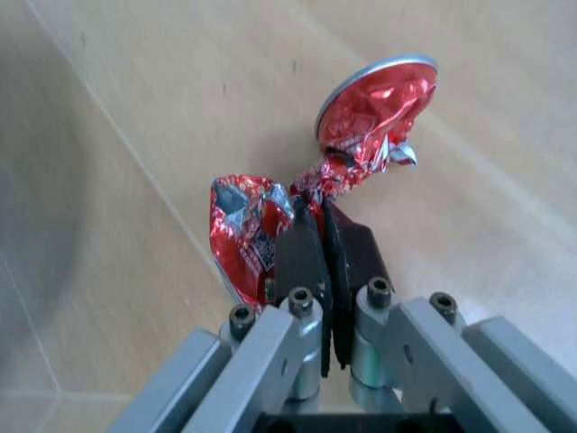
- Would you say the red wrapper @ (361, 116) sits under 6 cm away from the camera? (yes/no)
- no
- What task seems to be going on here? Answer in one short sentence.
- A gripper is picking up a crushed can from the floor.
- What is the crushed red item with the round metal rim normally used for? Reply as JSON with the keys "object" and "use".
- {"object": "can", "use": "holding a drink"}
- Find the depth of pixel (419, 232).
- That's 16.4 cm.
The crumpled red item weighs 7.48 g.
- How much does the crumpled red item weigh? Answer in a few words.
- 7.48 g
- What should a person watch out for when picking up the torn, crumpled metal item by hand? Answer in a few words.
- Sharp torn edges
